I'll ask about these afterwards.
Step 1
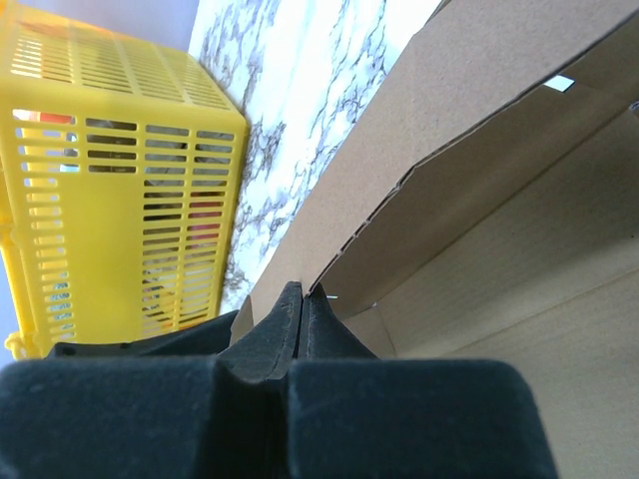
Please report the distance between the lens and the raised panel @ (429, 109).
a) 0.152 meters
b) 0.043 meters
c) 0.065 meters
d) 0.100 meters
d)
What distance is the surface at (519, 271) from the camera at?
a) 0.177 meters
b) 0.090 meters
a)
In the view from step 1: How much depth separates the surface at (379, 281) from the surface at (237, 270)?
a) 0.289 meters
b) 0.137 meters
a)
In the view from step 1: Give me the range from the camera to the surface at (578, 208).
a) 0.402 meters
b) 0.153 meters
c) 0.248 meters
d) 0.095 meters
b)
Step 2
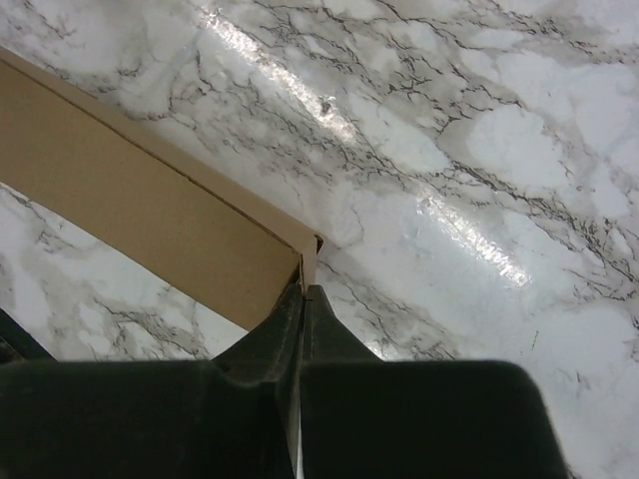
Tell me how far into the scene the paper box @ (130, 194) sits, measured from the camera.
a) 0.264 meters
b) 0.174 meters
b)
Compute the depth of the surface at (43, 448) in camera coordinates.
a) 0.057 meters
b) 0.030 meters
b)
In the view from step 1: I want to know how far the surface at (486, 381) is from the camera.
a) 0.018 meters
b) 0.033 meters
b)
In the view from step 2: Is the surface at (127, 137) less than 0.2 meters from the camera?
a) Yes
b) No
a)
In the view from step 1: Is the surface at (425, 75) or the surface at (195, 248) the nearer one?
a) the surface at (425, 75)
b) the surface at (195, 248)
a)
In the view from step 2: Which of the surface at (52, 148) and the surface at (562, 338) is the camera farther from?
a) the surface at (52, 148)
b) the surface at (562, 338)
b)
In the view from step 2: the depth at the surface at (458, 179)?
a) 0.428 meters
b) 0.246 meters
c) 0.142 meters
b)
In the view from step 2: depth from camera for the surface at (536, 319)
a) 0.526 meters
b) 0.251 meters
b)
